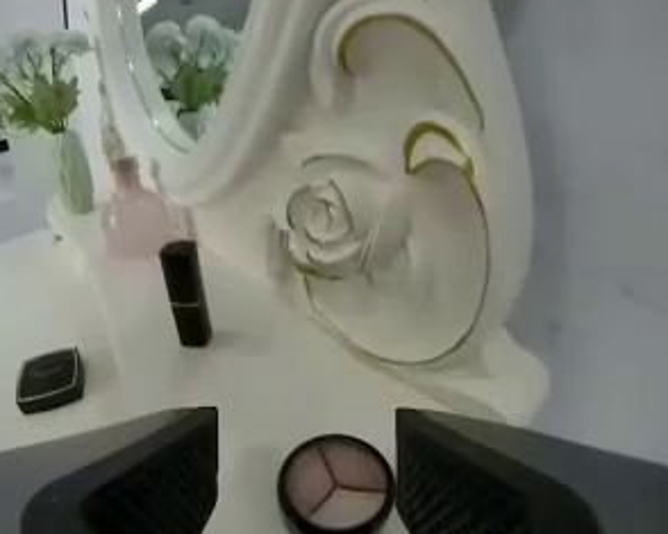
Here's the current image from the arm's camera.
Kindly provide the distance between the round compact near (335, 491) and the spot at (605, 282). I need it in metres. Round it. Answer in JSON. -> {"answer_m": 0.16}
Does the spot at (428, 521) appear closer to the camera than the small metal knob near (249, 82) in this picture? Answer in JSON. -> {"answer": null}
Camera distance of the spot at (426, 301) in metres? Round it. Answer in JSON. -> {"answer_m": 0.17}
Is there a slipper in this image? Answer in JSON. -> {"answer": false}
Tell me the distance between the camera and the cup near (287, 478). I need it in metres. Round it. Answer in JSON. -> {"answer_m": null}
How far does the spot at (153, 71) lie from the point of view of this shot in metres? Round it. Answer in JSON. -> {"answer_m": 0.43}
